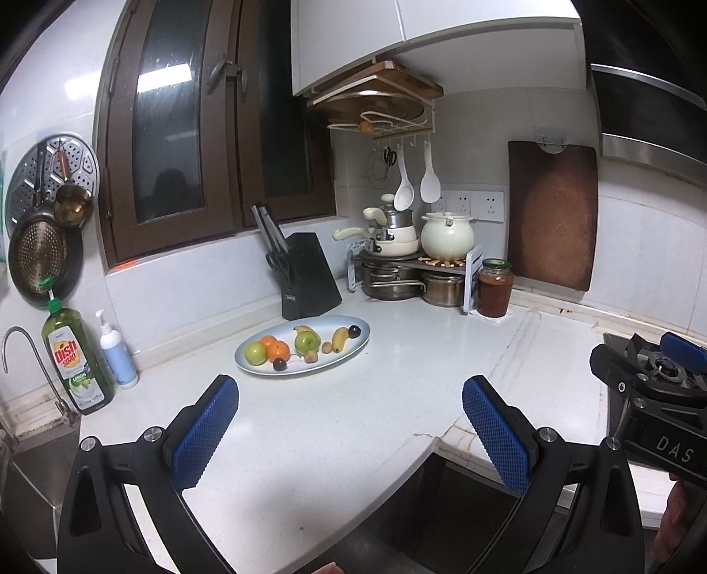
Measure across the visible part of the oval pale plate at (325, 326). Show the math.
Real span ≈ 30.3 cm
Edges: (234, 358), (369, 334)
Span in the image = √((369 − 234)² + (358 − 334)²) = 137 px
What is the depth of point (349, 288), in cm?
95.5
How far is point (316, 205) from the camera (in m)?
0.888
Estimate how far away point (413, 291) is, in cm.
83.1
